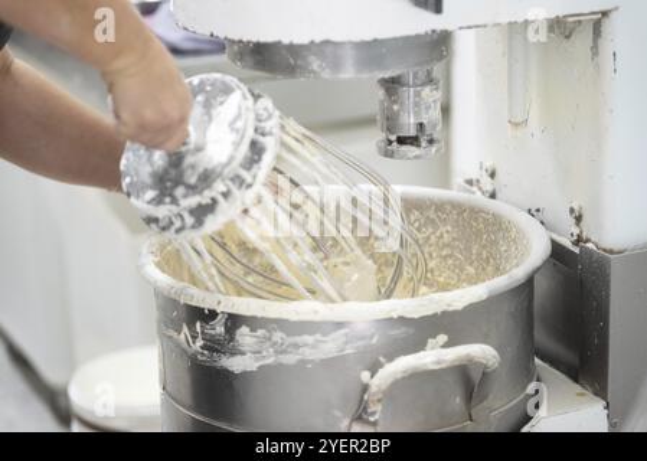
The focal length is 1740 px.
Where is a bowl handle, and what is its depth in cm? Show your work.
Pixel: (430, 366)
Edge pixels: (363, 399), (500, 359)
Size in the image = √((500 - 363)² + (399 - 359)²) = 143 px
True size ≈ 13.6 cm
Depth = focal length · true size / size in the image = 1740 · 13.6 / 143 = 165.5 cm
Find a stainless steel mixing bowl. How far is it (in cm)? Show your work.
Pixel: (365, 340)
Edge pixels: (163, 375), (532, 306)
Size in the image = √((532 - 163)² + (375 - 306)²) = 375 px
True size ≈ 36.8 cm
Depth = focal length · true size / size in the image = 1740 · 36.8 / 375 = 170.8 cm
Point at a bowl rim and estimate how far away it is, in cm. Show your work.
Pixel: (365, 307)
Edge pixels: (160, 293), (549, 252)
Size in the image = √((549 - 160)² + (293 - 252)²) = 391 px
True size ≈ 37.5 cm
Depth = focal length · true size / size in the image = 1740 · 37.5 / 391 = 166.9 cm
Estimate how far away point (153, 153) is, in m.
1.644
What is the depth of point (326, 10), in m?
1.644
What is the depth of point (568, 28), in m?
1.820
